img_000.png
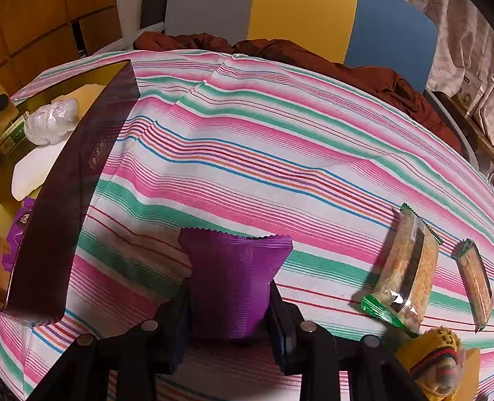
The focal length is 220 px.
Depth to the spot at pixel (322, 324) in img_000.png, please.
about 4.5 inches
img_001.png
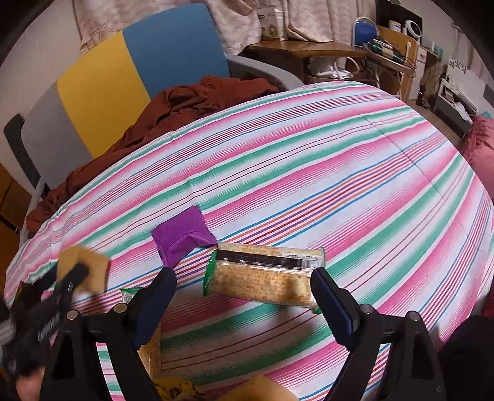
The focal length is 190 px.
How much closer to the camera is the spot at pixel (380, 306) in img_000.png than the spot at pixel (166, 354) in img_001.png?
1.2 inches
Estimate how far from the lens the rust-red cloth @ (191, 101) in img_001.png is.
about 17.8 inches
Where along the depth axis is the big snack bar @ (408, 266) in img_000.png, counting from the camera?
about 4.9 inches
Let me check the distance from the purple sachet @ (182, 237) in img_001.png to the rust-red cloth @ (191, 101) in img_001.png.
about 17.5 inches
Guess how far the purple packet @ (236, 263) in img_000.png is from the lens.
about 3.6 inches
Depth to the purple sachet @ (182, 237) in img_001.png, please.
about 7.0 inches
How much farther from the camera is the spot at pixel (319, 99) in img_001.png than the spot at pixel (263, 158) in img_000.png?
5.2 inches
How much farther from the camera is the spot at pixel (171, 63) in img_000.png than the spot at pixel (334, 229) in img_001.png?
4.6 inches
